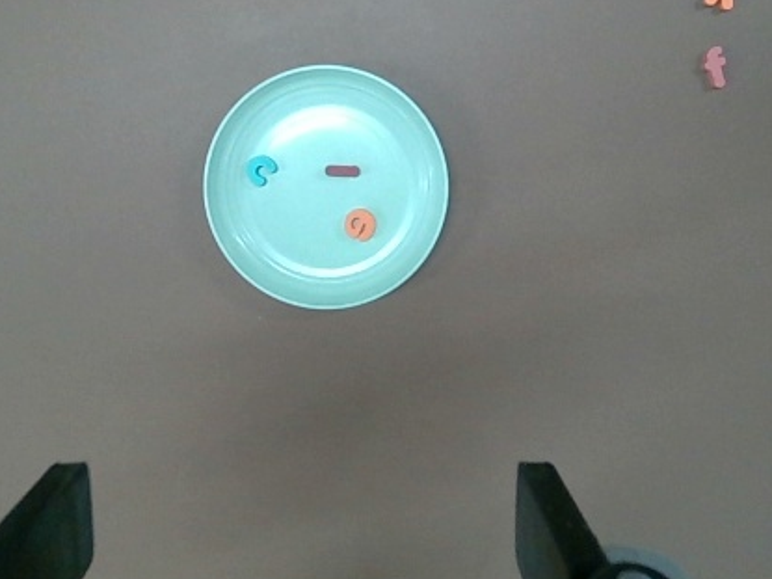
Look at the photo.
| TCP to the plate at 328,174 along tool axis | 17.2 inches |
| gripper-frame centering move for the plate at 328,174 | left by 0.4 inches, then up by 2.0 inches |
